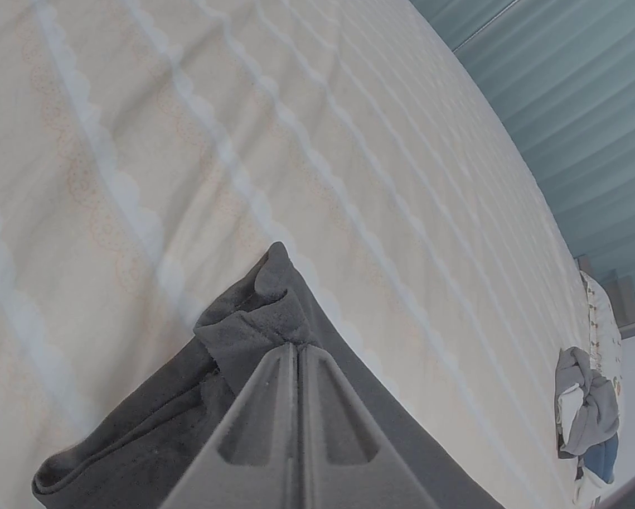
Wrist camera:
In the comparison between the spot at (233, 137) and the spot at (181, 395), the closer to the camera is the spot at (181, 395).
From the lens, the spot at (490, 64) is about 43.0in away.
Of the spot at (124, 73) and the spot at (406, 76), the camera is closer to the spot at (124, 73).
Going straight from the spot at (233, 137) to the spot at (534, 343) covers 22.6in.
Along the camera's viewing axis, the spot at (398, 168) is 12.6in out.
